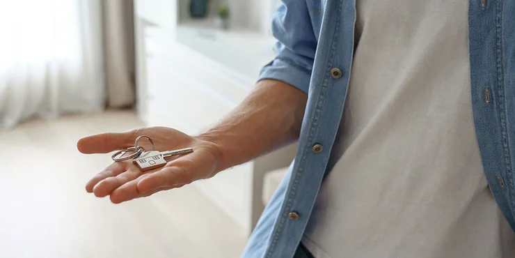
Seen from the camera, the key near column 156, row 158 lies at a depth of 960 mm.
